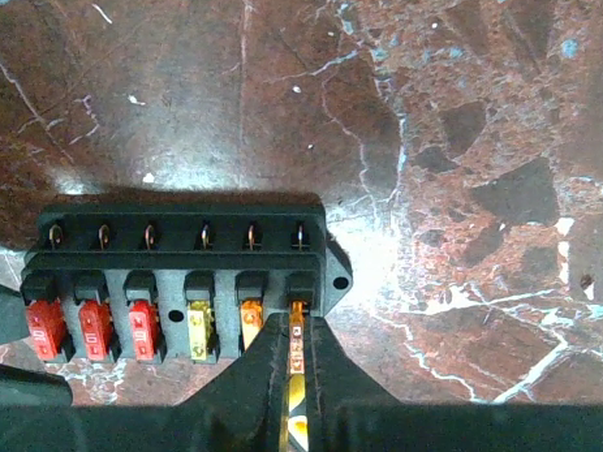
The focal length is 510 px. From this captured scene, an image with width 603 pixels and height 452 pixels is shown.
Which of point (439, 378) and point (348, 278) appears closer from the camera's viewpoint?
point (348, 278)

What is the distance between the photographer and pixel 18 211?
0.170m

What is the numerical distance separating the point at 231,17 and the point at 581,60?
101 millimetres

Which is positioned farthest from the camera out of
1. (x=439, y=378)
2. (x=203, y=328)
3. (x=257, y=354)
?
(x=439, y=378)

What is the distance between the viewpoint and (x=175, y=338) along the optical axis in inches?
6.33

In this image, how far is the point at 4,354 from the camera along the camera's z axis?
0.645ft

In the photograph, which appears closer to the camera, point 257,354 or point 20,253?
point 257,354

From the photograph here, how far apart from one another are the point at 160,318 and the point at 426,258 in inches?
3.62

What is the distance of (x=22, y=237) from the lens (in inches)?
6.85

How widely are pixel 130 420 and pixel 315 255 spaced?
4.86 inches

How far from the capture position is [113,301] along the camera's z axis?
0.155 metres

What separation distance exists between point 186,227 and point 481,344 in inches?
4.77

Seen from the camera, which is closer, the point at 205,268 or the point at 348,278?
the point at 205,268

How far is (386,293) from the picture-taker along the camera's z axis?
186 mm

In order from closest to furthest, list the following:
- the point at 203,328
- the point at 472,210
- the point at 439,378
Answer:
the point at 203,328
the point at 472,210
the point at 439,378

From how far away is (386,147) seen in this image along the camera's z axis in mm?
161

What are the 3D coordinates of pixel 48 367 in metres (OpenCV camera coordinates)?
(-0.101, 0.057, 0.201)

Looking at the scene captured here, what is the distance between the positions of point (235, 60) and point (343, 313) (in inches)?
3.77

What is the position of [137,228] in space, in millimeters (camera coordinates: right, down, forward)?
(-52, 1, 163)

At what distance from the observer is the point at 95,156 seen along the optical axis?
0.162 meters

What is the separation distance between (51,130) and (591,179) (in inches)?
6.76

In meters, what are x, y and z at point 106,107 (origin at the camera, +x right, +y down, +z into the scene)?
(-0.058, -0.035, 0.155)

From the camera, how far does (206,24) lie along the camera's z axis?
0.145 m
